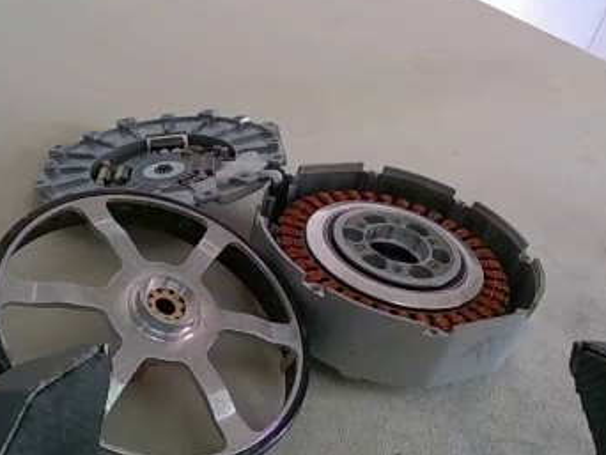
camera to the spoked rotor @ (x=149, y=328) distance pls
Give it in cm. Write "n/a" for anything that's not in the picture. 16.4 centimeters
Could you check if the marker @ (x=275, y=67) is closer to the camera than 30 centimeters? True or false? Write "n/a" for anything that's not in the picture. n/a
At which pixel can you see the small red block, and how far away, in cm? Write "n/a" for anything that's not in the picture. n/a
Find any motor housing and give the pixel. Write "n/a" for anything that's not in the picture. (x=406, y=268)
